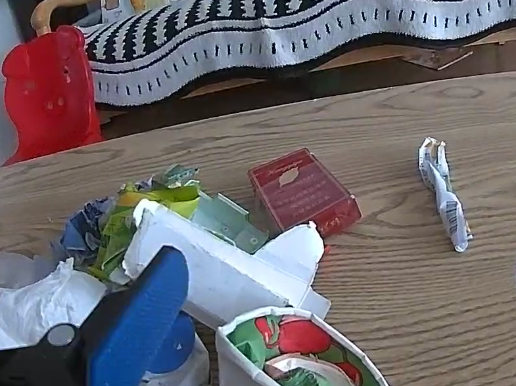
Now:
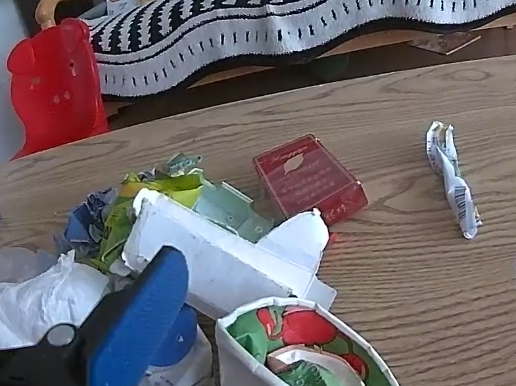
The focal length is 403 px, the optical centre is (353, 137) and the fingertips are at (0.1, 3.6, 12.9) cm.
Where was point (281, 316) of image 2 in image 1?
[277, 325]
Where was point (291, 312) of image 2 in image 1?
[288, 322]
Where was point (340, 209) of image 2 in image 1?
[334, 222]
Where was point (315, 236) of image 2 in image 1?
[310, 248]
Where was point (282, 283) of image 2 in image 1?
[278, 293]
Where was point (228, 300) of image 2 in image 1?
[226, 309]
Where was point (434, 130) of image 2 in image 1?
[427, 146]
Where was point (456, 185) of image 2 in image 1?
[447, 200]
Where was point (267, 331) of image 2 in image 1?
[264, 339]
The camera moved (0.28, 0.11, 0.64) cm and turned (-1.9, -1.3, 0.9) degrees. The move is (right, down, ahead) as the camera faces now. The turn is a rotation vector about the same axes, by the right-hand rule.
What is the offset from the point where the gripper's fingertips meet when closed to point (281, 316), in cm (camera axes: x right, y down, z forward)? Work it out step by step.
In image 1: (277, 325)
Lens distortion: too large to triangulate
Depth ≈ 14.5 cm
Right of the camera ≈ -2.9 cm
Down from the camera ≈ 7.0 cm
Offset = (right, down, depth) - fingertips = (-2.9, 7.0, 14.5) - (0.1, 3.6, 12.9) = (-3.0, 3.4, 1.6) cm
Would closing now pinch that exact spot? no
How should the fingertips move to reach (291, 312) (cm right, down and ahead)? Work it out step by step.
In image 1: (288, 322)
Lens distortion: too large to triangulate
Depth ≈ 14.7 cm
Right of the camera ≈ -2.5 cm
Down from the camera ≈ 6.9 cm
Offset = (right, down, depth) - fingertips = (-2.5, 6.9, 14.7) - (0.1, 3.6, 12.9) = (-2.6, 3.3, 1.8) cm
Would closing now pinch that exact spot? no
